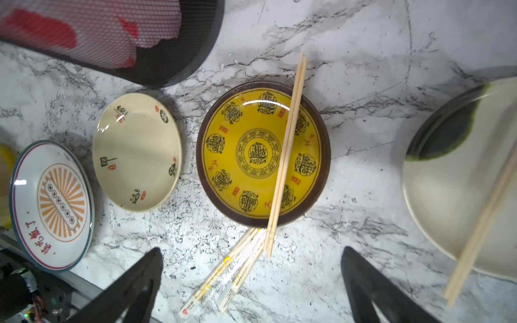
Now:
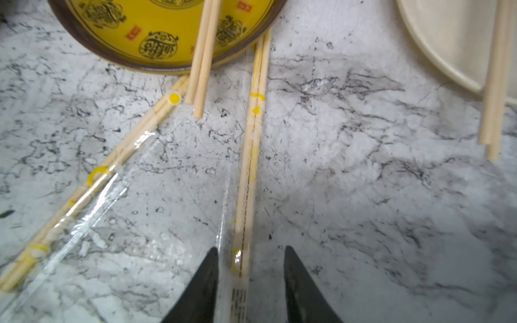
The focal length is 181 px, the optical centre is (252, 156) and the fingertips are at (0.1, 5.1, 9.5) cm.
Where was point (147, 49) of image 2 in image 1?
[243, 202]
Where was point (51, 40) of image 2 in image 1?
[200, 188]
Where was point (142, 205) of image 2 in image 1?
[247, 275]
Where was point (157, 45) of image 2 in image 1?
[247, 199]
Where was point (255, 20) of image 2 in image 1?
[303, 193]
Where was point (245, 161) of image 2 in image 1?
[297, 263]
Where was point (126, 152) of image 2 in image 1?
[237, 252]
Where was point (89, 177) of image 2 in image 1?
[223, 259]
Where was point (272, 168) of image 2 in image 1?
[312, 269]
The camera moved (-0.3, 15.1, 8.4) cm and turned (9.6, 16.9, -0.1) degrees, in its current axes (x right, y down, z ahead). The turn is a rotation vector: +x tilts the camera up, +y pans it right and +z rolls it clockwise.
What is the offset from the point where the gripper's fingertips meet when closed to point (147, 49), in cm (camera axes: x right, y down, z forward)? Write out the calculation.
Same point in image 1: (243, 202)
Lens distortion: small
With the camera's turn undone = (243, 202) rotated by (-9.6, -16.9, 0.1) degrees = (184, 240)
Shift in y = 240 - 49 = 191 px
Pixels from centre = 240 - 156 = 84 px
Depth = (focal length * move down - pixels from centre * move ahead) / shift = (181 * 15.1 - 84 * 8.4) / 191 = (2733.1 - 705.6) / 191 = 2027.5 / 191 = 10.6 cm
Right of the camera: about -6.1 cm
Down from the camera: about -5.8 cm
Offset = (right, down, depth) - fingertips = (-6.1, -5.8, 10.6) - (0.1, 5.1, 9.5) = (-6.2, -10.9, 1.1) cm
Between the fingers? no
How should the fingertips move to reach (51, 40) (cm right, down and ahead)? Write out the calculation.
Same point in image 1: (200, 188)
Lens distortion: small
With the camera's turn undone = (200, 188) rotated by (-9.6, -16.9, 0.1) degrees = (130, 228)
Shift in y = 228 - 40 = 188 px
Pixels from centre = 228 - 156 = 72 px
Depth = (focal length * move down - pixels from centre * move ahead) / shift = (181 * 15.1 - 72 * 8.4) / 188 = (2733.1 - 604.8) / 188 = 2128.3 / 188 = 11.3 cm
Right of the camera: about -12.6 cm
Down from the camera: about -6.8 cm
Offset = (right, down, depth) - fingertips = (-12.6, -6.8, 11.3) - (0.1, 5.1, 9.5) = (-12.7, -11.9, 1.8) cm
Between the fingers? no
